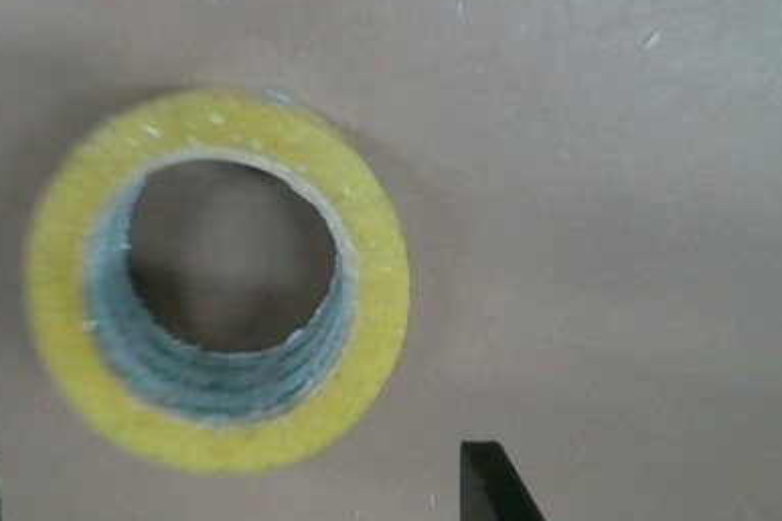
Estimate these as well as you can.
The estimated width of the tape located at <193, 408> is 4.3 in.
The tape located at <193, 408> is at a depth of 9.4 in.
